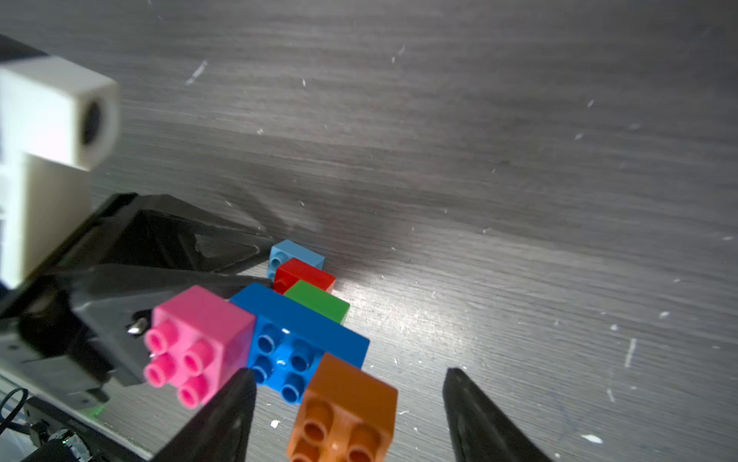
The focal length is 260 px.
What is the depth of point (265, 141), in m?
0.175
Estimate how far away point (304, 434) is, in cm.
8.2
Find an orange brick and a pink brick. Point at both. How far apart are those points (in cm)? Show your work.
Orange brick: pixel (344, 424), depth ≈ 8.4 cm
Pink brick: pixel (198, 337), depth ≈ 9.2 cm
Gap across the image ≈ 5.7 cm
Depth gap = 9.2 - 8.4 = 0.8 cm
Distance = √(gap across the image² + depth gap²) = √(5.7² + 0.8²) = 5.8 cm
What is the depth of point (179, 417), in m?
0.265
